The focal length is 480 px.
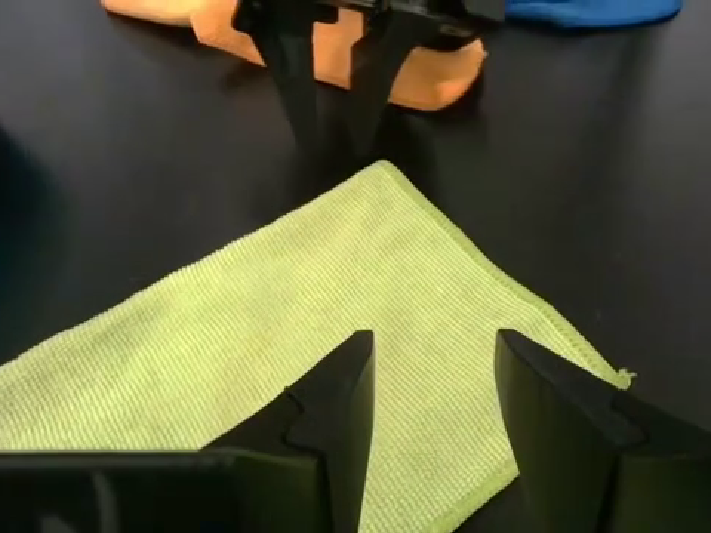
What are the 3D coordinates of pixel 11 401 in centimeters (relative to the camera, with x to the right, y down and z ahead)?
(-13.9, 5.5, 20.3)

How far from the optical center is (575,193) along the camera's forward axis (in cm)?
23.1

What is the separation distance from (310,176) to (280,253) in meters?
0.053

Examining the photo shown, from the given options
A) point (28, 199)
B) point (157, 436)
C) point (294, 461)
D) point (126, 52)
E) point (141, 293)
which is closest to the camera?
point (294, 461)

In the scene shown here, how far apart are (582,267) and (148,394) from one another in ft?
0.622

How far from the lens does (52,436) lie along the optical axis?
19.1 cm

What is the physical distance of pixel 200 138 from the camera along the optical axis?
11.39 inches

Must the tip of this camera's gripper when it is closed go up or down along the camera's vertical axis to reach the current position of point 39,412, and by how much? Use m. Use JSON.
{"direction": "down", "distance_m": 0.038}

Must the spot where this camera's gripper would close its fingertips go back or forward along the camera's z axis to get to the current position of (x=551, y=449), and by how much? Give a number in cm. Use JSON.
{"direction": "back", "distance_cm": 3.4}

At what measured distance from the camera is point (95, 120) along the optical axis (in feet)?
1.021

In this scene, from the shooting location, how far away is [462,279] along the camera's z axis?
206 mm

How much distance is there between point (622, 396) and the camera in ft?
0.227

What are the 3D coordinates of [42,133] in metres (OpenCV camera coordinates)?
(-0.192, -0.082, 0.309)

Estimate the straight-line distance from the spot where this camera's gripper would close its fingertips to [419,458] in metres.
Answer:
0.073

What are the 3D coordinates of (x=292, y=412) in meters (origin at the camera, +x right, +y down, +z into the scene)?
(-0.009, 0.020, 0.068)

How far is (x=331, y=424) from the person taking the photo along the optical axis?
0.210 feet

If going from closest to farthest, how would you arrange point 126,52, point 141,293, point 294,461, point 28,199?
1. point 294,461
2. point 141,293
3. point 28,199
4. point 126,52

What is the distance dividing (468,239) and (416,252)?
0.083 feet

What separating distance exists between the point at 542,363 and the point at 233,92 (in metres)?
0.285

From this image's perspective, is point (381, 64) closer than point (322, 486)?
No

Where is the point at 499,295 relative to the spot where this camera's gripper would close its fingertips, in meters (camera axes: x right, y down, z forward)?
(0.042, -0.008, 0.090)

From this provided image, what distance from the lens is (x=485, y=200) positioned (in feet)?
0.773

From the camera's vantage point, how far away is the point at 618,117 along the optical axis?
25.8 cm

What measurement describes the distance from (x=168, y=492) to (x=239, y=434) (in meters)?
0.027

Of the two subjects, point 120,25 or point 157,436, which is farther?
point 120,25

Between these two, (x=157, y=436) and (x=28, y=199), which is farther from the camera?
(x=28, y=199)

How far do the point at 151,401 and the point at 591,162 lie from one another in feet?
0.771
